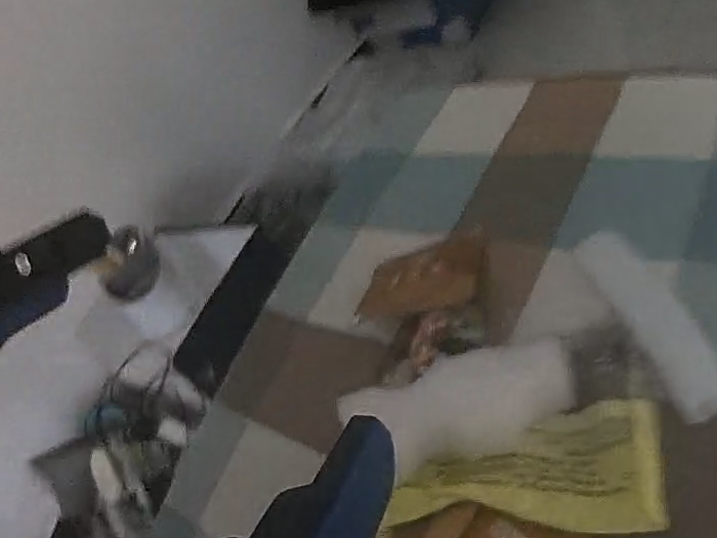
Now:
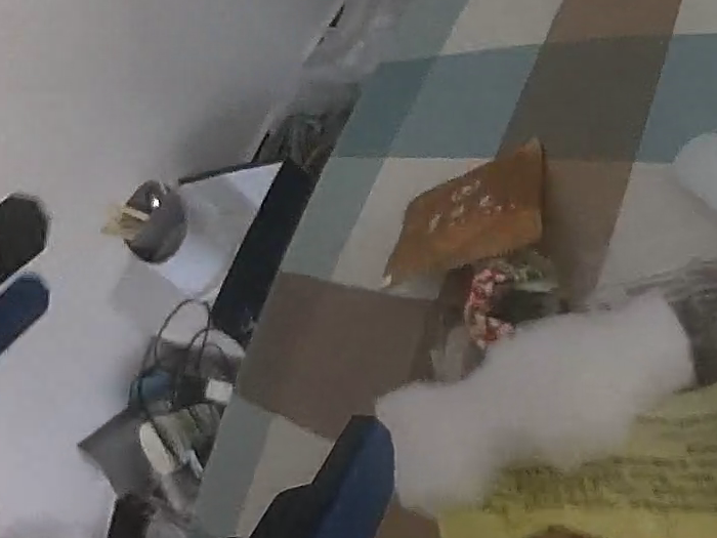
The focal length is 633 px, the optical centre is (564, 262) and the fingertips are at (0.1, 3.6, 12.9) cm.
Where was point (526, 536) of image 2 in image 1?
[443, 507]
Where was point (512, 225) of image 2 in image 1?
[454, 287]
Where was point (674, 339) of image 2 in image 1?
[563, 374]
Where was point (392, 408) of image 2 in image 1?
[365, 406]
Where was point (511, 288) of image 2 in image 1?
[449, 333]
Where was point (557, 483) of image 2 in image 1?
[467, 468]
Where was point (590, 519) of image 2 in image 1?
[488, 493]
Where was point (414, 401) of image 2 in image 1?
[371, 400]
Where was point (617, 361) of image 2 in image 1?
[521, 385]
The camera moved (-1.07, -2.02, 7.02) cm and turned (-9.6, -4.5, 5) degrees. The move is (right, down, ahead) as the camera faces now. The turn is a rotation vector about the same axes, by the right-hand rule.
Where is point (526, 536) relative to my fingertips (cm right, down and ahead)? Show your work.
Same point in image 1: (443, 507)
Lens distortion: large, but it has little effect on this depth
With the camera's turn undone = (443, 507) rotated by (9.6, 4.5, -5) degrees = (515, 396)
Parallax in y = 396 - 536 = -140 px
Pixels from centre = 396 - 262 = 134 px
Depth = (focal length * move down - pixels from centre * move ahead) / parallax = (633 * (-2.02) - 134 * 7.02) / (-140) = (-1278.66 - 940.68) / (-140) = -2219.34 / (-140) = 15.9 cm
Right of the camera ≈ -1.0 cm
Down from the camera ≈ 7.4 cm
From the fingertips = (right, down, depth) - fingertips = (-1.0, 7.4, 15.9) - (0.1, 3.6, 12.9) = (-1.1, 3.8, 3.0) cm
Would the fingertips close on that exact spot? no
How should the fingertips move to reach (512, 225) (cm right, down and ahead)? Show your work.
Same point in image 1: (454, 287)
Lens distortion: small
With the camera's turn undone = (454, 287) rotated by (9.6, 4.5, -5) degrees = (502, 188)
Parallax in y = 188 - 225 = -37 px
Pixels from centre = 188 - 262 = -74 px
Depth = (focal length * move down - pixels from centre * move ahead) / parallax = (633 * (-2.02) - (-74) * 7.02) / (-37) = (-1278.66 - (-519.48)) / (-37) = -759.18 / (-37) = 20.5 cm
Right of the camera = (x - centre x) * depth / focal length = (512 - 564) * 20.5 / 633 = -1.7 cm
Down from the camera = (y - centre y) * depth / focal length = (225 - 262) * 20.5 / 633 = -1.2 cm
From the fingertips = (right, down, depth) - fingertips = (-1.7, -1.2, 20.5) - (0.1, 3.6, 12.9) = (-1.8, -4.8, 7.6) cm
Would the fingertips close on that exact spot? no
